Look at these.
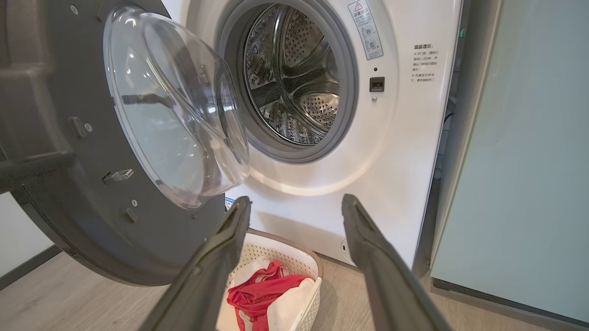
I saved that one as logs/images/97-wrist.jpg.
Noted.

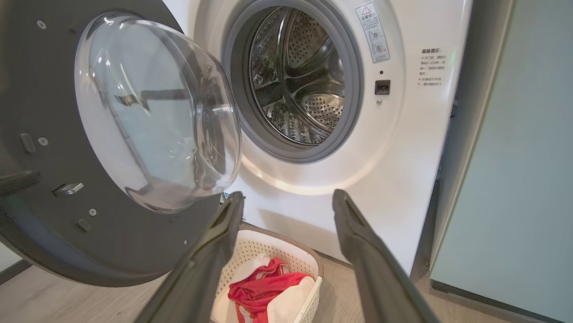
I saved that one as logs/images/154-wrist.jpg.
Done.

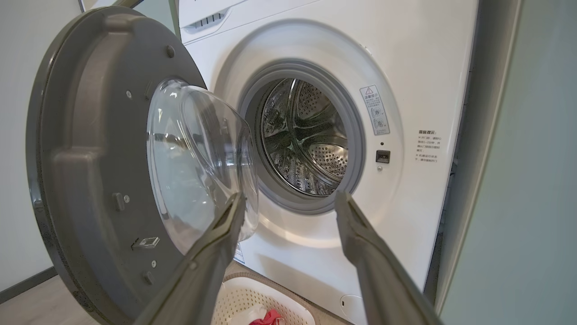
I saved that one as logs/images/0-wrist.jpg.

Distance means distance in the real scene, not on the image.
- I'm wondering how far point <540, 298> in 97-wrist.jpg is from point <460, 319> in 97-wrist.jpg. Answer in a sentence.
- I get 16 centimetres.
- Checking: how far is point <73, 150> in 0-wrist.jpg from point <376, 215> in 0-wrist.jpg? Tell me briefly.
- Around 44 centimetres, point to point.
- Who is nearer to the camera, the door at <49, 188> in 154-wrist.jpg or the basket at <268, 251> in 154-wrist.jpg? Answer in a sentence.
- It looks like the door is nearer.
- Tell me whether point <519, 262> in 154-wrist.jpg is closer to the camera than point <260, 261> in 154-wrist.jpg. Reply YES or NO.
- YES.
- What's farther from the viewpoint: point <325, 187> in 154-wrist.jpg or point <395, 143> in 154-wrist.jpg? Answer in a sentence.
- Point <325, 187> in 154-wrist.jpg, it's more distant.
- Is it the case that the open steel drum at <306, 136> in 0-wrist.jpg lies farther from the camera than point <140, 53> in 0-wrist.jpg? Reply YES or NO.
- YES.
